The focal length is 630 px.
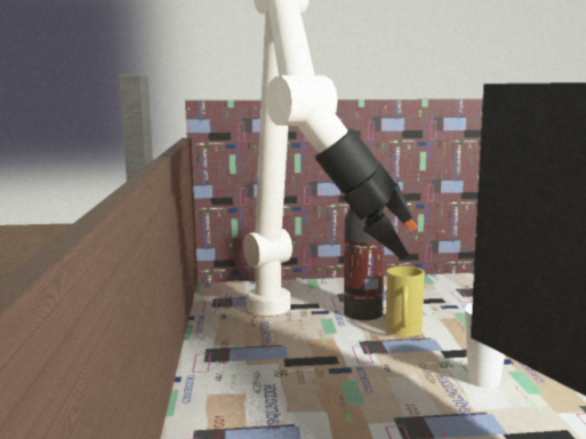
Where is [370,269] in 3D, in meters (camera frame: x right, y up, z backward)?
(0.144, -0.092, -1.151)

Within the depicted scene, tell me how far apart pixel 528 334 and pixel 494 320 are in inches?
2.32

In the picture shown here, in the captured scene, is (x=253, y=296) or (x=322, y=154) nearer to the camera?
(x=322, y=154)

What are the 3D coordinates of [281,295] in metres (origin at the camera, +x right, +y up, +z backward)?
(-0.022, -0.147, -1.214)

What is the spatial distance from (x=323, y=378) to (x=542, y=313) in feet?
1.15

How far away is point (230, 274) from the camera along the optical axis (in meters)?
1.54

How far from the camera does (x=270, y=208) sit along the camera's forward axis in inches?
45.79

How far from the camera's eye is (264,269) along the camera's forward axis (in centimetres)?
119.7

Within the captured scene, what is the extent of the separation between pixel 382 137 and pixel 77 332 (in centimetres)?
117.0

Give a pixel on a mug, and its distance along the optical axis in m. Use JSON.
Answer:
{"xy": [404, 301], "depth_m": 1.045}

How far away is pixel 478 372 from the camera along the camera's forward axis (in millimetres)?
896

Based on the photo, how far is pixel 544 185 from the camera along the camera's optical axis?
2.309ft

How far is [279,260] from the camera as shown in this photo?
1.20 m

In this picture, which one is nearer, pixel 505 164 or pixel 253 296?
pixel 505 164

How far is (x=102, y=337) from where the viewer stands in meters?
0.49

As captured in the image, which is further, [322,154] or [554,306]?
[322,154]

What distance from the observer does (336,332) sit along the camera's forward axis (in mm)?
1118

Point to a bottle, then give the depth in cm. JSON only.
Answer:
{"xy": [362, 271], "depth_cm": 115.2}

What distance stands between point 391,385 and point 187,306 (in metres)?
0.44
